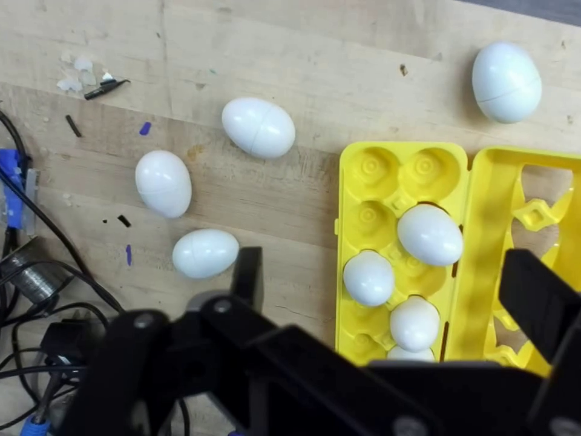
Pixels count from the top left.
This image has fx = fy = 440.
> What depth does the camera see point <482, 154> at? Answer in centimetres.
35.0
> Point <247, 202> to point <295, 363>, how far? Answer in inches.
13.3
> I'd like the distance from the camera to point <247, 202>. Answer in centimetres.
42.0
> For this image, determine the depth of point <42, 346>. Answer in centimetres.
45.2
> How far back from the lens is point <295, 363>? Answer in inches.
3.4
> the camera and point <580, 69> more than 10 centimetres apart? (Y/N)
Y
